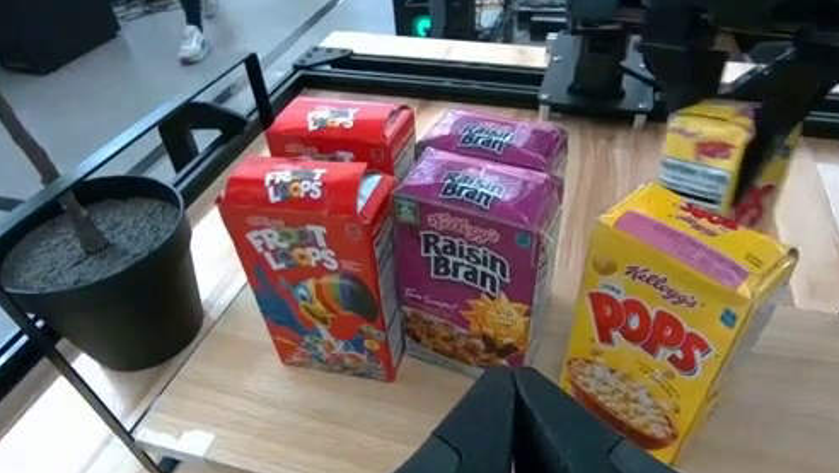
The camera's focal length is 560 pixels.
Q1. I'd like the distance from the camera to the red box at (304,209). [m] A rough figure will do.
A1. 0.25

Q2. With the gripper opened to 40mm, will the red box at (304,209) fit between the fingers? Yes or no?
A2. no

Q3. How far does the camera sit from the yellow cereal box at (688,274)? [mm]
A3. 222

